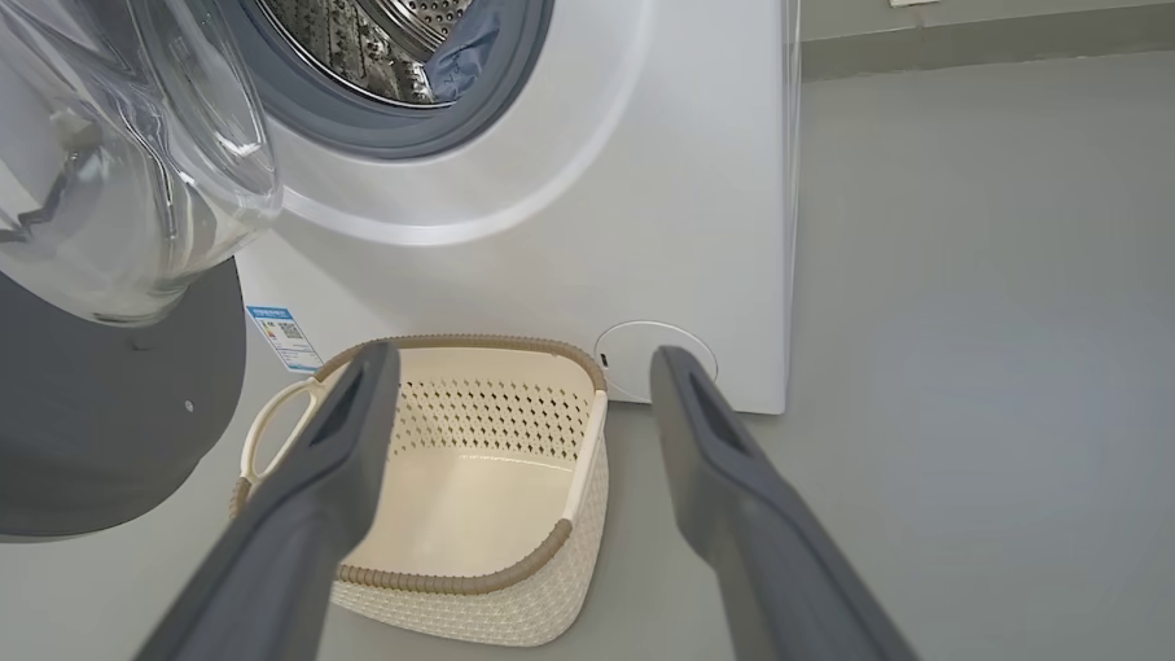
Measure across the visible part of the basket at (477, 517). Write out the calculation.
Actual size ~ 22.2 cm
Opposite edges: (449, 636), (521, 339)
Size in pixels = sqrt((521 - 449)**2 + (636 - 339)**2) = 306 px
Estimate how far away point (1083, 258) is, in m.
0.611
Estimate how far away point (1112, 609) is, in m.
0.376
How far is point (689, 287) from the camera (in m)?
0.483
